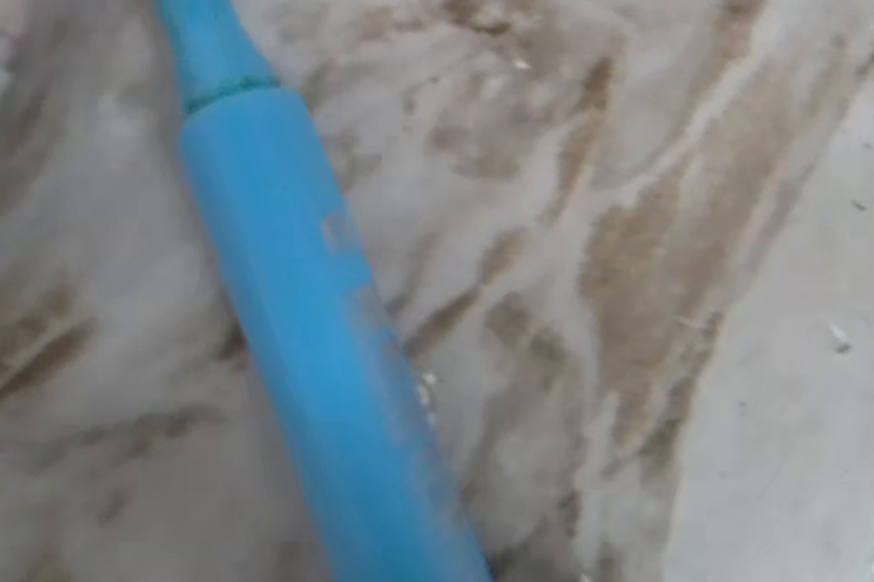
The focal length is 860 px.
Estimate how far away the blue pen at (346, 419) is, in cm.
8.6
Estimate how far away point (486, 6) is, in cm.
10.6
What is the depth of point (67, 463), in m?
0.096
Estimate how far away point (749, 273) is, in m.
0.106
